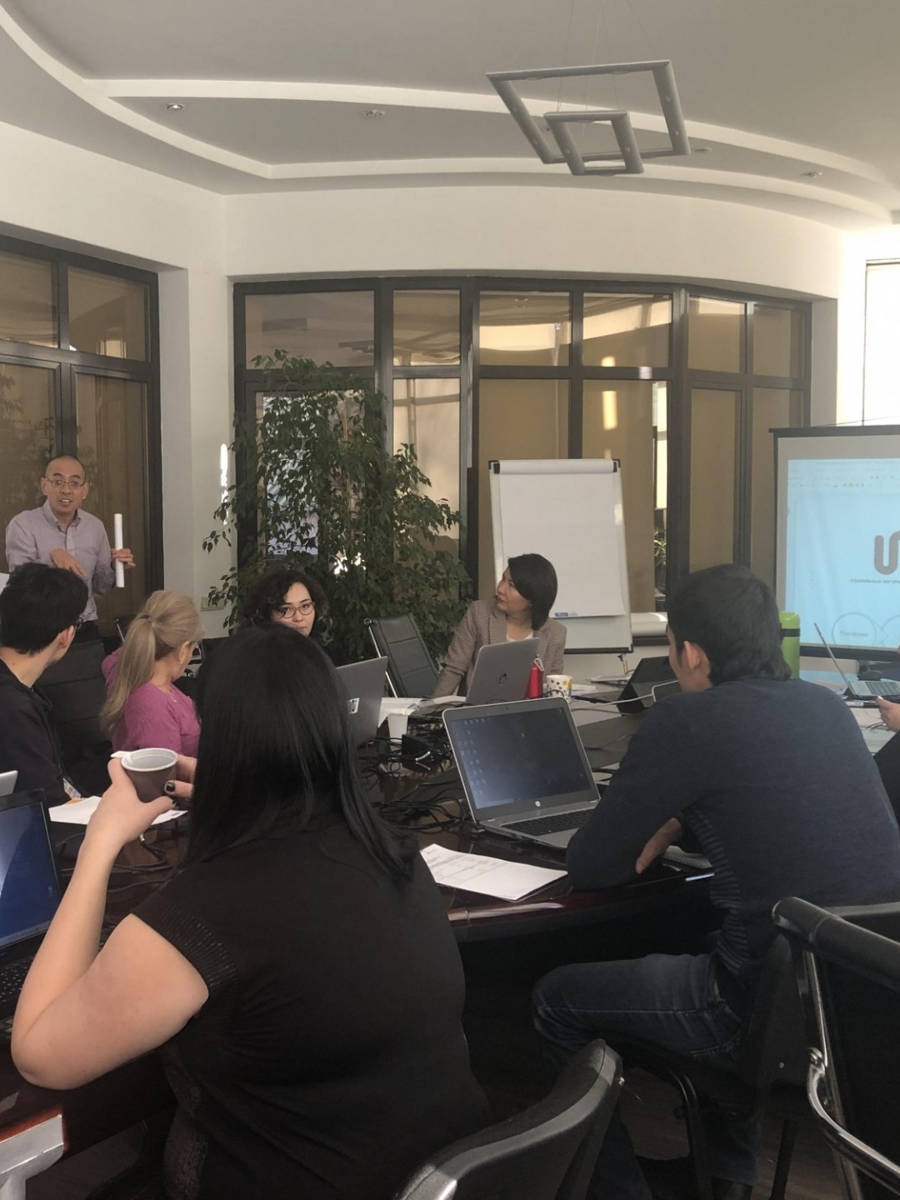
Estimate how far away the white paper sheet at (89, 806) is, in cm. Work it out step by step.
Edges: (48, 816), (182, 811)
Physical span ≈ 30.2 cm
Span in the image = √((182 − 48)² + (816 − 811)²) = 134 px
Focal length ≈ 1190 px
Depth = focal length × physical span ÷ span in the image = 1190 × 30.2 ÷ 134 = 268.2 cm
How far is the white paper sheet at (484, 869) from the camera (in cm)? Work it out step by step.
Edges: (421, 850), (560, 878)
Physical span ≈ 28.1 cm
Span in the image = √((560 − 421)² + (878 − 850)²) = 142 px
Depth = focal length × physical span ÷ span in the image = 1190 × 28.1 ÷ 142 = 235.5 cm
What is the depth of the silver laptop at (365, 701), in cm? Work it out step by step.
Edges: (346, 664), (364, 744)
Physical span ≈ 24.1 cm
Span in the image = √((364 − 346)² + (744 − 664)²) = 82 px
Depth = focal length × physical span ÷ span in the image = 1190 × 24.1 ÷ 82 = 349.7 cm
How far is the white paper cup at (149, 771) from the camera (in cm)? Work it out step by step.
Edges: (120, 760), (177, 760)
Physical span ≈ 7.7 cm
Span in the image = 177 − 120 = 57 px
Depth = focal length × physical span ÷ span in the image = 1190 × 7.7 ÷ 57 = 160.8 cm
